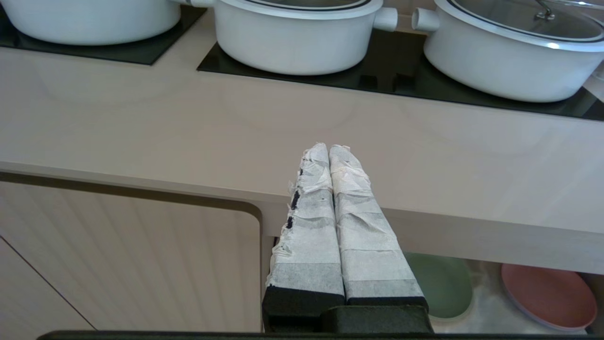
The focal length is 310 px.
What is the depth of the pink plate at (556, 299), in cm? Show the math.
True size ≈ 19.7 cm
Edge pixels: (508, 293), (596, 304)
Size in pixels = √((596 - 508)² + (304 - 293)²) = 89 px
Depth = focal length × true size / size in pixels = 310 × 19.7 / 89 = 68.6 cm
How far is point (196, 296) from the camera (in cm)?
54.9
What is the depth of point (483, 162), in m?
0.43
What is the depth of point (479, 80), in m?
0.57
